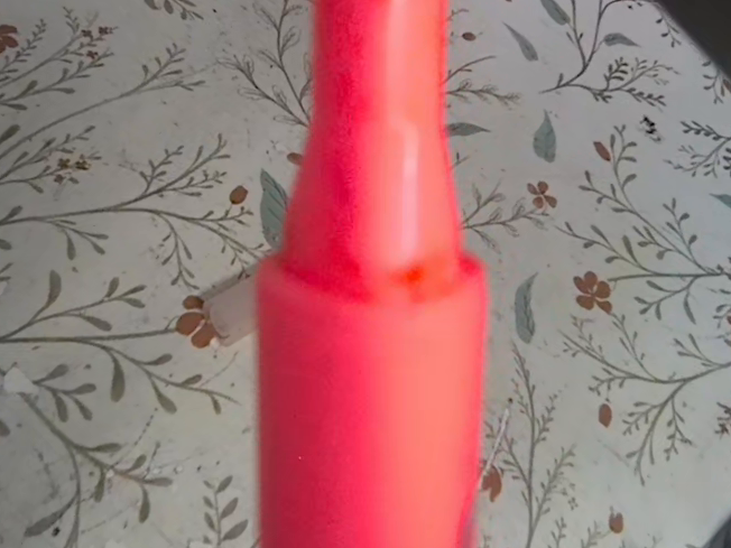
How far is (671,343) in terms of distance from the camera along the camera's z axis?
32.2 centimetres

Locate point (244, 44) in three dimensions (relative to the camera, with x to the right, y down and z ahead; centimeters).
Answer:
(-5.1, -9.2, 31.1)

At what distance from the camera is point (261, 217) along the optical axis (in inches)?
10.79

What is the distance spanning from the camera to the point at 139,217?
255mm

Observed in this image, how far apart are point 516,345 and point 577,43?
194mm

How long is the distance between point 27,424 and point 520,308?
179mm

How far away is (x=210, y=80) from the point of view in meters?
0.29

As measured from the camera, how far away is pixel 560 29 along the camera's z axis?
0.41 m

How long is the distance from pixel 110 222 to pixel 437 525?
0.22 meters

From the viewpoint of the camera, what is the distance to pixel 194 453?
0.743 ft

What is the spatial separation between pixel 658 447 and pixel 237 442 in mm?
160

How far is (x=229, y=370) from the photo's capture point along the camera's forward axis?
0.24 m

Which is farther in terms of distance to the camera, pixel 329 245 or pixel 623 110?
pixel 623 110

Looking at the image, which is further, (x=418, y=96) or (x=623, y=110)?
(x=623, y=110)

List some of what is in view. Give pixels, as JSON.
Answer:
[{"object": "pink-red pen", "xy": [366, 467]}]

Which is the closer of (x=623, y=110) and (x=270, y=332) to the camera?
(x=270, y=332)

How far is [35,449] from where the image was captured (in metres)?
0.21

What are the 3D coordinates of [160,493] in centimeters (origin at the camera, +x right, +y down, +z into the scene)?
(-5.7, 5.6, 21.8)
